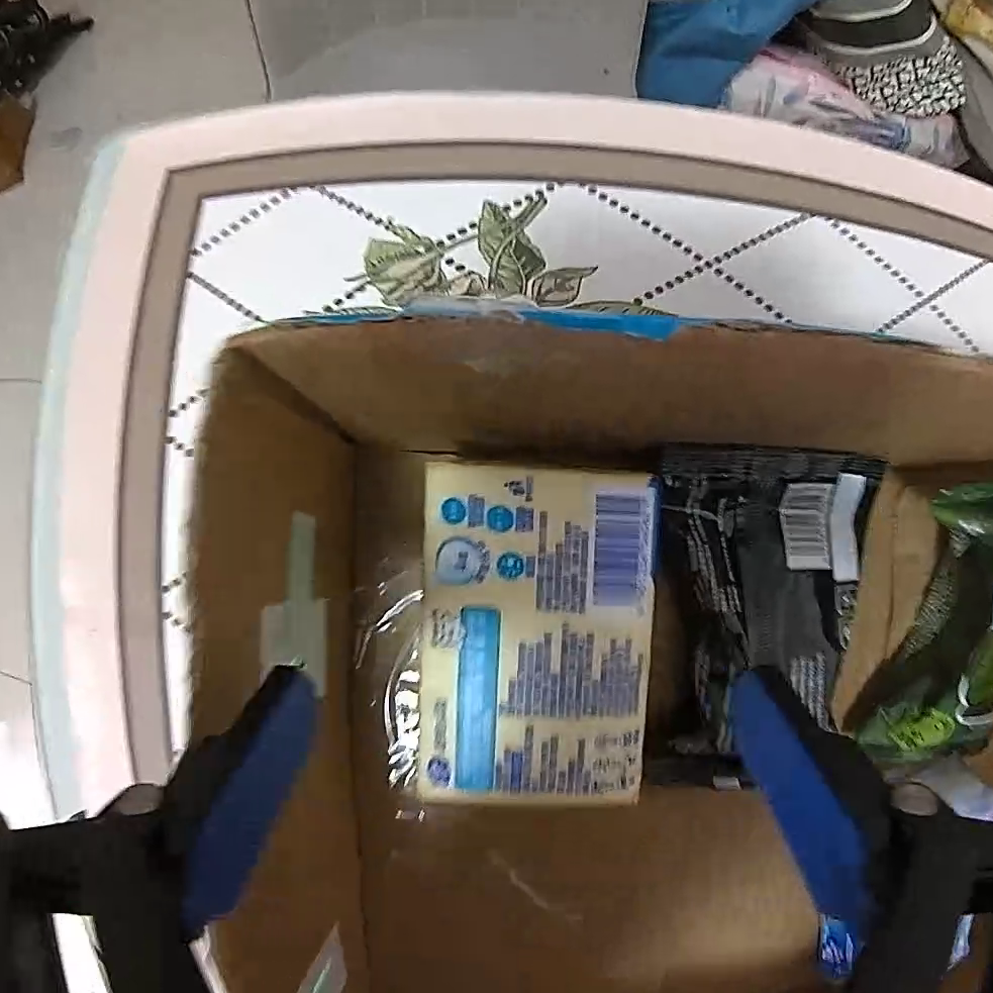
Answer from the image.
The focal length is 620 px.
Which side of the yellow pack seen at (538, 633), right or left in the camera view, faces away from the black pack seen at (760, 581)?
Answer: Left.
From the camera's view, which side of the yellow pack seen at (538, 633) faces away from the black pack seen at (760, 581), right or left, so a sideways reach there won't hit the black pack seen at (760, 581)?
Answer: Left.
